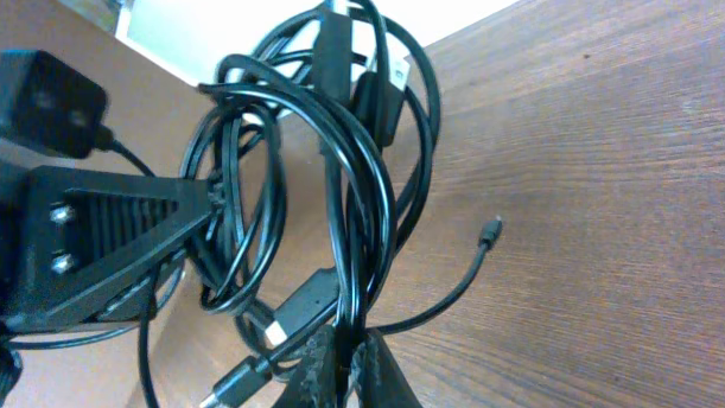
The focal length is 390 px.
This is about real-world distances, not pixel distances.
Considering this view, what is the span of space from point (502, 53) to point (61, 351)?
92.8 centimetres

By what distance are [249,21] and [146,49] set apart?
0.37 m

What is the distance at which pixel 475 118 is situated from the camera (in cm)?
40.5

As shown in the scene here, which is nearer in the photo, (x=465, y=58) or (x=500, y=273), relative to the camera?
(x=500, y=273)

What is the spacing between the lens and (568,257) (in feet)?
0.87

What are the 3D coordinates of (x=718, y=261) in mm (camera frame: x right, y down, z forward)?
(189, 31, 206)

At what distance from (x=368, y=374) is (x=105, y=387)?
3.142ft

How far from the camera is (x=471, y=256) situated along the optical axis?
0.33 m

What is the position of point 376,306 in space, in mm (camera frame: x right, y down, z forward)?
(14, 102, 384)

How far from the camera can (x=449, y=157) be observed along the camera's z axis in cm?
40.7

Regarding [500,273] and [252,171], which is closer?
[500,273]

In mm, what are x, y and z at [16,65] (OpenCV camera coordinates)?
(-160, -64, 174)

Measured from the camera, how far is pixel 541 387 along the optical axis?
23.9cm

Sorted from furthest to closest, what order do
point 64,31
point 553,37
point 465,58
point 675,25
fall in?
1. point 64,31
2. point 465,58
3. point 553,37
4. point 675,25

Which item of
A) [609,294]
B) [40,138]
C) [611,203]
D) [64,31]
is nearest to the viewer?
[40,138]

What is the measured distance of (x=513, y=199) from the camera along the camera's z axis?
0.32 metres

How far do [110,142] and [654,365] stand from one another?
1.065 feet

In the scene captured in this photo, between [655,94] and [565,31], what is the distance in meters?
0.13

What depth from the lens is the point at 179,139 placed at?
90.3cm

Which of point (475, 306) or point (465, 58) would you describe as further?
point (465, 58)

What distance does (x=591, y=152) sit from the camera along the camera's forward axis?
0.29m

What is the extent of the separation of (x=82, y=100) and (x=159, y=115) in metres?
0.77

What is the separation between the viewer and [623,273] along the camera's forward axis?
236 mm
